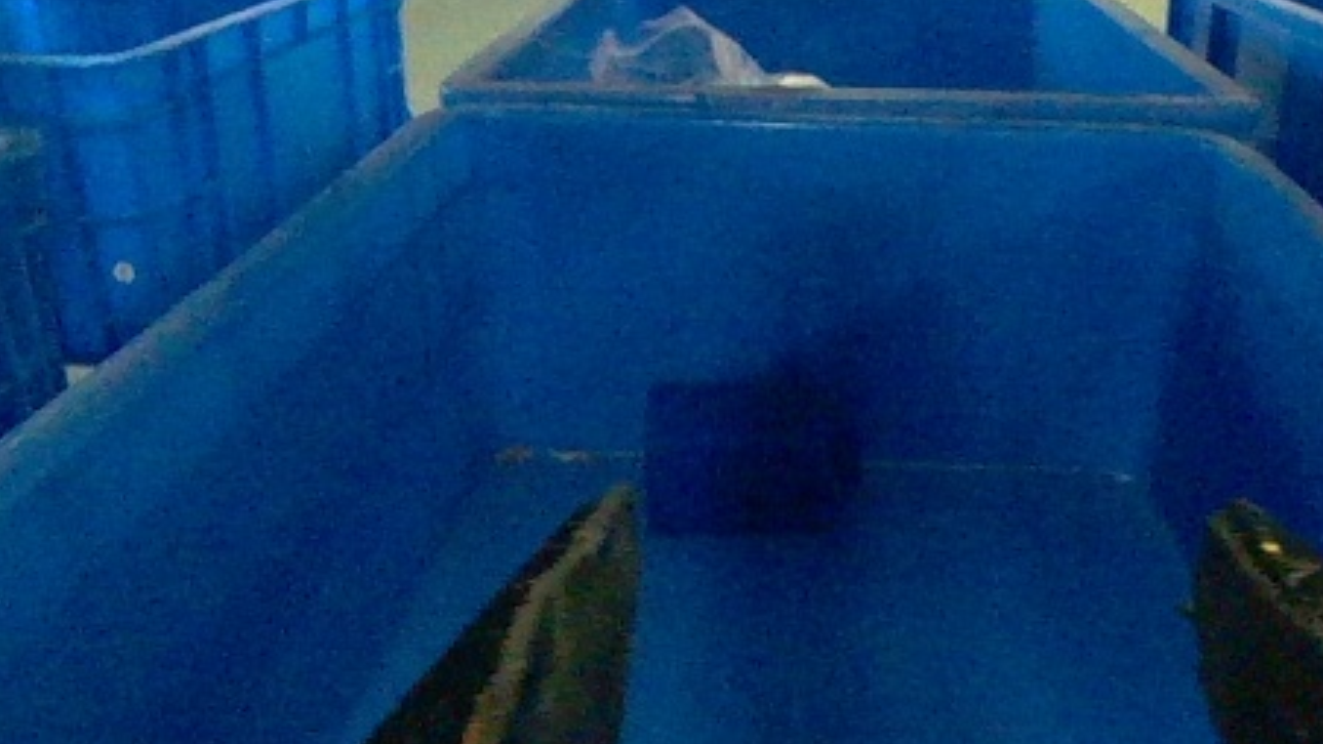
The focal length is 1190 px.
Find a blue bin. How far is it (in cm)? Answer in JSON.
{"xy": [999, 39], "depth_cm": 90.7}
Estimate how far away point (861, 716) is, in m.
0.38
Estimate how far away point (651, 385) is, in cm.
50.4
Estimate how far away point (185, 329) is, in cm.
27.4
